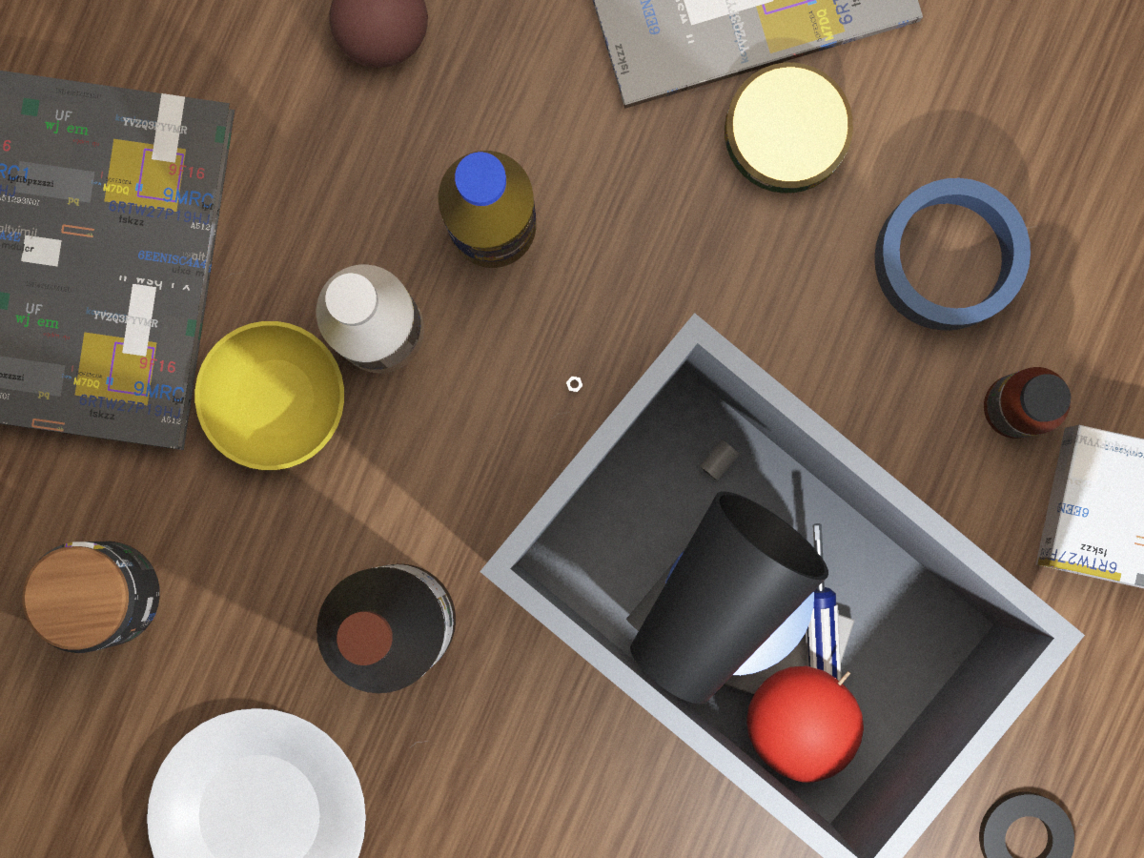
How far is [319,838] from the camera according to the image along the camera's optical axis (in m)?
1.713

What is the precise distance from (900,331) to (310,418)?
1.333ft

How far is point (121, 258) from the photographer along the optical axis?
170.6cm

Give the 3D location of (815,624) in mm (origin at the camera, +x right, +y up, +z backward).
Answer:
(160, -129, -1671)

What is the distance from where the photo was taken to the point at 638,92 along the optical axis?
172.3cm

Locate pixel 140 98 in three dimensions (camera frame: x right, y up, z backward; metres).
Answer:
(-0.291, 0.223, -1.711)

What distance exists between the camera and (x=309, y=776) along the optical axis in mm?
1715

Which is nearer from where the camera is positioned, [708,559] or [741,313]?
[708,559]

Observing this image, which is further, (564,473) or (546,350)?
(546,350)

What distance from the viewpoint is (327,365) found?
5.606ft

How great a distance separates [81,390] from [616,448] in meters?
0.362

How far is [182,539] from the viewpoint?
172.7 centimetres

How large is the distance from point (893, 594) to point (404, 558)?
1.092ft

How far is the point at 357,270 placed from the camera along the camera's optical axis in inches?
62.27

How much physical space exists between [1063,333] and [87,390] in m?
0.662

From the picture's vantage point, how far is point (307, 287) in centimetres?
173.4

